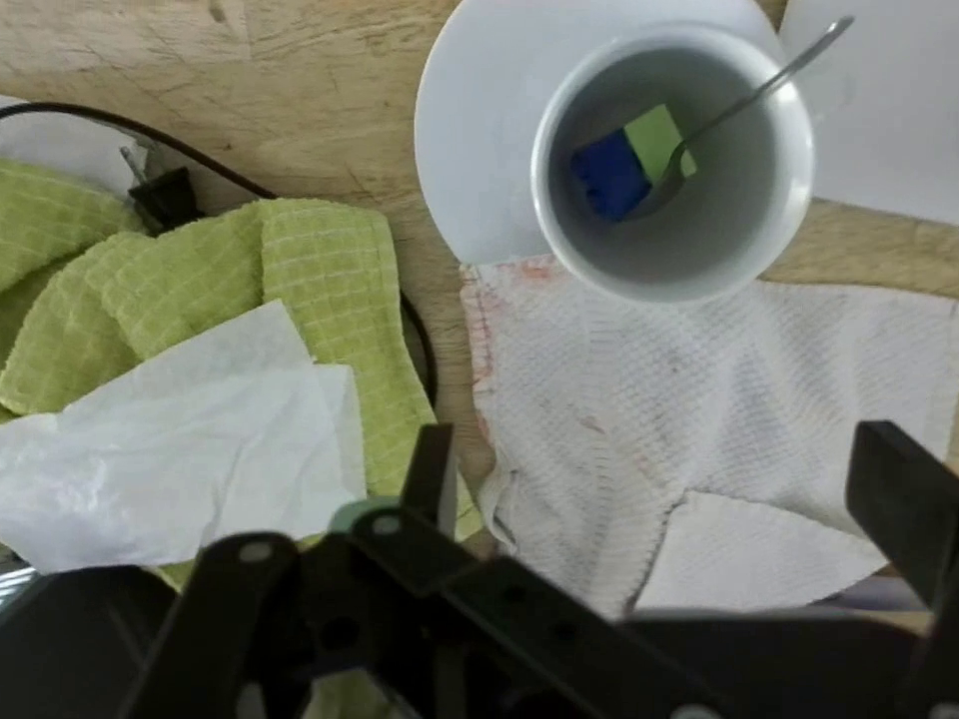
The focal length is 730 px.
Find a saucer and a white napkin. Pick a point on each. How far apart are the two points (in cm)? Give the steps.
Saucer: at (512, 43), depth ≈ 32.5 cm
White napkin: at (206, 450), depth ≈ 31.0 cm
Gap in the image plane ≈ 22.1 cm
Depth gap = 32.5 - 31.0 = 1.5 cm
Straight-line distance = sqrt(gap in the image plane^2 + depth gap^2) = sqrt(22.1^2 + 1.5^2) = 22.2 cm
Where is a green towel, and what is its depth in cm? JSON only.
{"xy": [33, 296], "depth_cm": 33.6}
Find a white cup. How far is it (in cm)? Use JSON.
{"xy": [681, 256], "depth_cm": 28.0}
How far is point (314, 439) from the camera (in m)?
0.324
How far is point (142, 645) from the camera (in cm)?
35.5
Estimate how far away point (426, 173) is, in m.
0.341
